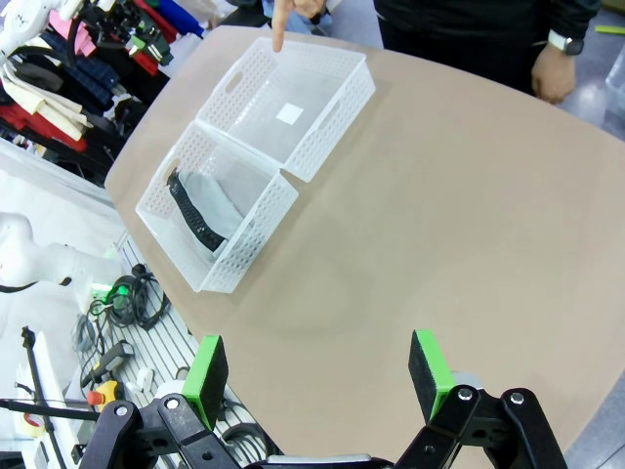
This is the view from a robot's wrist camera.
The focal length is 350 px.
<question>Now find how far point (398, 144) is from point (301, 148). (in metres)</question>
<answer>0.140 m.</answer>
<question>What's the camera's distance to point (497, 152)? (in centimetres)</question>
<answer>40.8 cm.</answer>
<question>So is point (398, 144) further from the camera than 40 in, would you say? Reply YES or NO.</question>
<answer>NO.</answer>
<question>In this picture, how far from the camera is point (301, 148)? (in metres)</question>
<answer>0.483 m.</answer>
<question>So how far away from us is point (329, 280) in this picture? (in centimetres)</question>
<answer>47.3 cm.</answer>
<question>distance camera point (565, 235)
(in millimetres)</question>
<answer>336 mm.</answer>
